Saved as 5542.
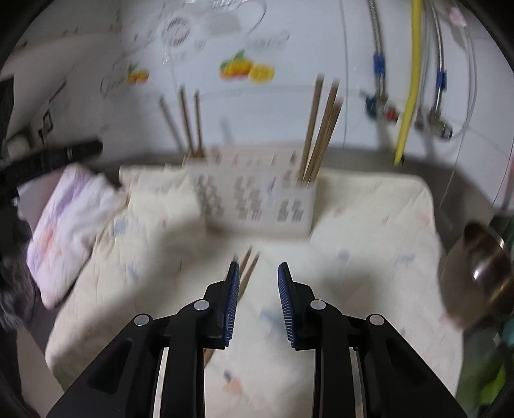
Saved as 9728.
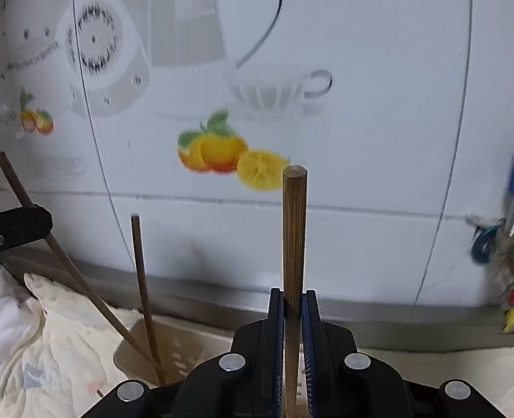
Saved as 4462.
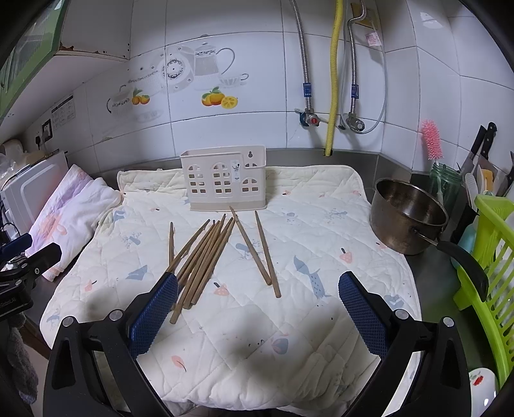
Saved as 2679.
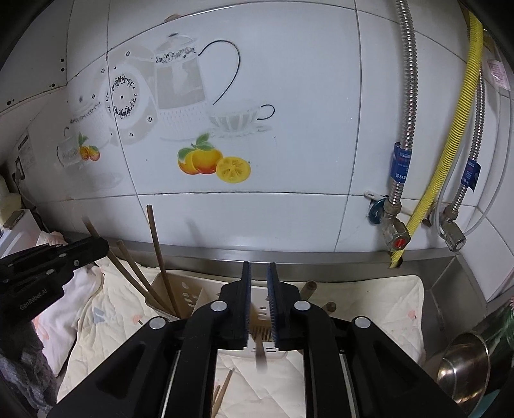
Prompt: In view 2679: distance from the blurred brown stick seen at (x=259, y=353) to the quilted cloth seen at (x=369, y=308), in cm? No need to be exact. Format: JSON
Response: {"result_cm": 22}

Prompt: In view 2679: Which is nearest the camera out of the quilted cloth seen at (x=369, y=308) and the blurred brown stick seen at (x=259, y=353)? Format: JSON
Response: {"result": "blurred brown stick"}

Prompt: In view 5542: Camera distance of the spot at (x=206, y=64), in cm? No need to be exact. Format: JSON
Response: {"result_cm": 28}

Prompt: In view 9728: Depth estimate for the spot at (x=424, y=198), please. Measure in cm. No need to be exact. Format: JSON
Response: {"result_cm": 25}

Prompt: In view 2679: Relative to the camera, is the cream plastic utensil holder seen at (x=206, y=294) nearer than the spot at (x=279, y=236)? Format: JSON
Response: {"result": true}

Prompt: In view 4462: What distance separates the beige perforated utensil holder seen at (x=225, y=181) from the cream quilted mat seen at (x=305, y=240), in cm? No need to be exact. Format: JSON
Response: {"result_cm": 22}

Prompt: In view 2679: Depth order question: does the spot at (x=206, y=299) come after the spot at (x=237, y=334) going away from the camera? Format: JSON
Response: {"result": true}

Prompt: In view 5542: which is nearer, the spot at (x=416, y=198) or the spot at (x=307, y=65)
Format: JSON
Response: {"result": "spot at (x=307, y=65)"}

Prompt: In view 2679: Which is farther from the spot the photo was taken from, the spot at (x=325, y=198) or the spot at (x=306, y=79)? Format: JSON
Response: {"result": "spot at (x=325, y=198)"}

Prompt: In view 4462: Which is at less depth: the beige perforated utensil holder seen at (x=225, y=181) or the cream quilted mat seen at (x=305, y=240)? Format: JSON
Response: {"result": "cream quilted mat"}

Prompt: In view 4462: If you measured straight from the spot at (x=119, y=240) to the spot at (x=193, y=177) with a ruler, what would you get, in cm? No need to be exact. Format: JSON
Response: {"result_cm": 24}

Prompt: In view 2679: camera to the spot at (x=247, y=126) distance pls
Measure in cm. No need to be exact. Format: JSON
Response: {"result_cm": 21}

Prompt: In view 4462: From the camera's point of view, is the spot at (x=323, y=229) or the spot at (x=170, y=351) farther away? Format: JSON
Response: {"result": "spot at (x=323, y=229)"}

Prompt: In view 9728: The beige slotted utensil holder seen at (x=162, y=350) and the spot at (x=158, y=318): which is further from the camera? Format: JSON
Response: {"result": "spot at (x=158, y=318)"}

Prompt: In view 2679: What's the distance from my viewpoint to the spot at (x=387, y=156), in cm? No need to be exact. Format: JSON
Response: {"result_cm": 21}

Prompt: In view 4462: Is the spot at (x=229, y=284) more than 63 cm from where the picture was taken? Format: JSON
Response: {"result": false}

